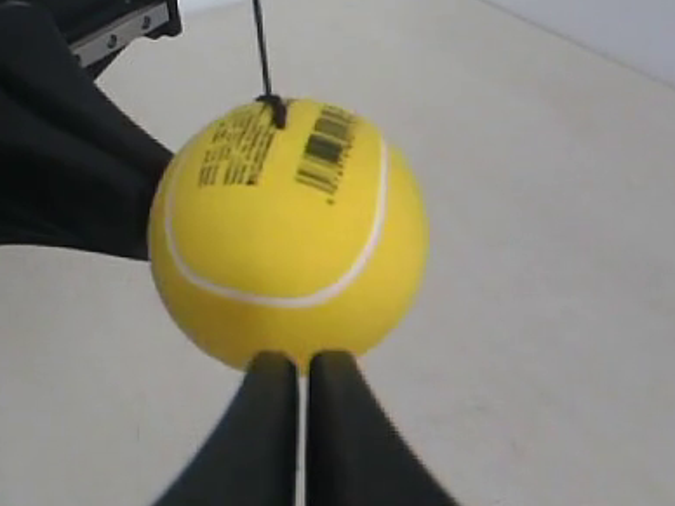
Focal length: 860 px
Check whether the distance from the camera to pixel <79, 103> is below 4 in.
No.
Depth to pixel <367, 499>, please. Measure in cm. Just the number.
8.1
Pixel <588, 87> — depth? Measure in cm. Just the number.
68.8
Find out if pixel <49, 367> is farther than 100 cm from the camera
No.
